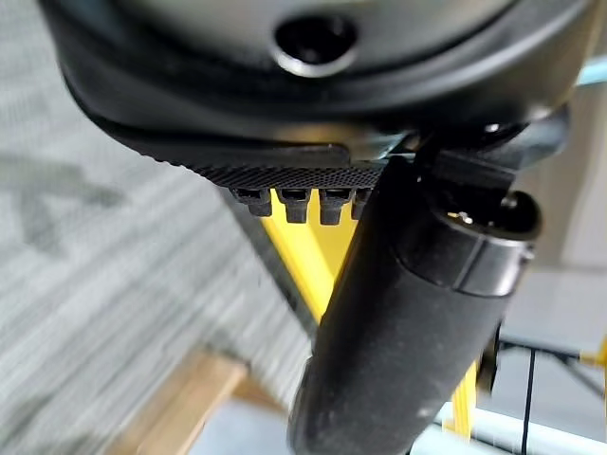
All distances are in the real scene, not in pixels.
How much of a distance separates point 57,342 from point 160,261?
24.4 centimetres

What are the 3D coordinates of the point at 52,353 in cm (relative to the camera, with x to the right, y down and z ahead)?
(-51.1, 21.9, 55.3)

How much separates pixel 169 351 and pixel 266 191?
78.3 centimetres

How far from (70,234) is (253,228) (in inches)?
19.00

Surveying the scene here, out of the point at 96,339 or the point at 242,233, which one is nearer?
the point at 96,339

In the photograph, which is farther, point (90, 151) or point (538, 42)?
point (90, 151)

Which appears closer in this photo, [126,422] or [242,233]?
[126,422]

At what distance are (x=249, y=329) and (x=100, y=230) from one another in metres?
0.55

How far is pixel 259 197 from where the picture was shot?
0.420 feet

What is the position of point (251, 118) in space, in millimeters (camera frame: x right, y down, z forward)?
(-12, -22, 52)

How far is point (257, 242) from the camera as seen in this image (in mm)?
981

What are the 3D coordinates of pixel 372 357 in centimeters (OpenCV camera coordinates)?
(1.2, 2.6, 6.3)

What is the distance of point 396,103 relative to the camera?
0.159 ft

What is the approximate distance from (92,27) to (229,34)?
0.065 feet

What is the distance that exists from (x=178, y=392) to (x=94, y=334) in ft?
0.73

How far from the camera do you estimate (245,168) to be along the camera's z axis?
7.6 cm

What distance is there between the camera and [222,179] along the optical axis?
0.09m

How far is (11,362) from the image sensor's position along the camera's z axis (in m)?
0.50

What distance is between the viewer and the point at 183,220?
0.75m

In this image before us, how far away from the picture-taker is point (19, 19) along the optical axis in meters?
0.47

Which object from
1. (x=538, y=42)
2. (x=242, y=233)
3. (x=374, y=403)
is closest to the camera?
(x=538, y=42)

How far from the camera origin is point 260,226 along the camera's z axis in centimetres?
98.9

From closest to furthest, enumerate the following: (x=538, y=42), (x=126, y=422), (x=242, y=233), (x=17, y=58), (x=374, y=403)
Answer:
(x=538, y=42) < (x=374, y=403) < (x=17, y=58) < (x=126, y=422) < (x=242, y=233)
